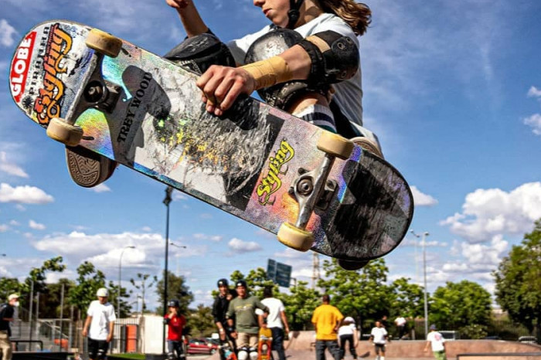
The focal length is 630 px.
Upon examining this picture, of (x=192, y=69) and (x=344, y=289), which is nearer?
(x=192, y=69)

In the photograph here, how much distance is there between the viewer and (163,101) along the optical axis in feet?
9.52

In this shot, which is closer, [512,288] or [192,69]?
[192,69]

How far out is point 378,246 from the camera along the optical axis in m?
2.79

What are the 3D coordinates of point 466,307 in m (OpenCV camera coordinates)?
(23.39, 15.37, 76.53)

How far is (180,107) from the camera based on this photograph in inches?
114

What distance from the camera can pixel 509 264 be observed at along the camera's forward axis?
6533 cm

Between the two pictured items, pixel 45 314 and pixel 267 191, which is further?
pixel 45 314

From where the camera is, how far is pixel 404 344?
28.1 m

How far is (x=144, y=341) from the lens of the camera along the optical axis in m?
39.1

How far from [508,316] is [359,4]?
71.6 meters

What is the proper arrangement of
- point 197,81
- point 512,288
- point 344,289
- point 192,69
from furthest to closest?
point 512,288 → point 344,289 → point 192,69 → point 197,81

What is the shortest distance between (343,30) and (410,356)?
26532 millimetres

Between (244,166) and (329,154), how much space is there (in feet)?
1.36

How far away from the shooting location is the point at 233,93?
2.32m

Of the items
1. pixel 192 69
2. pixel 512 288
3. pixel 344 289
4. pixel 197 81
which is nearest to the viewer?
pixel 197 81

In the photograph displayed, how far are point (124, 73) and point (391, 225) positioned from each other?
141 centimetres

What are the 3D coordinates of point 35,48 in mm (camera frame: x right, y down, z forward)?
(-1161, -651, 3027)

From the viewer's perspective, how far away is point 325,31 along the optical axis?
2691 millimetres

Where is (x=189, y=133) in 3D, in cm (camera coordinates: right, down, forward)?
(-37, -22, 288)

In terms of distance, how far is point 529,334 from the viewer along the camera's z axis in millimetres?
68138

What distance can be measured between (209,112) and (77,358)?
14844 mm

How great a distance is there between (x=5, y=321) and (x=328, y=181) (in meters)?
12.2
